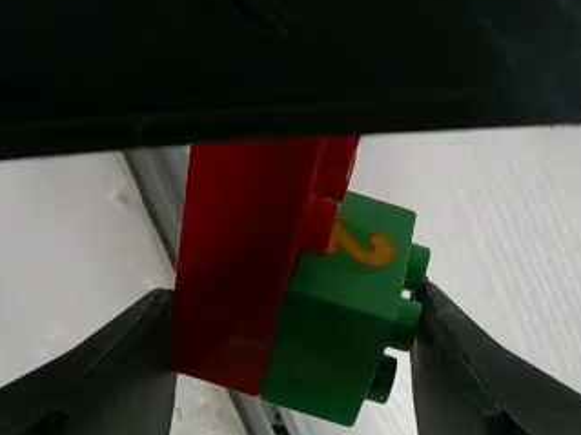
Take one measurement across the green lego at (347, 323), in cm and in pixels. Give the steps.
Real size ≈ 4.2 cm
Opposite edges: (319, 415), (384, 203)
Size in the image = √((384 - 319)² + (415 - 203)²) = 222 px
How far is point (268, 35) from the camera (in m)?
0.07
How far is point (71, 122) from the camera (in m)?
0.07
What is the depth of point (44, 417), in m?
0.08
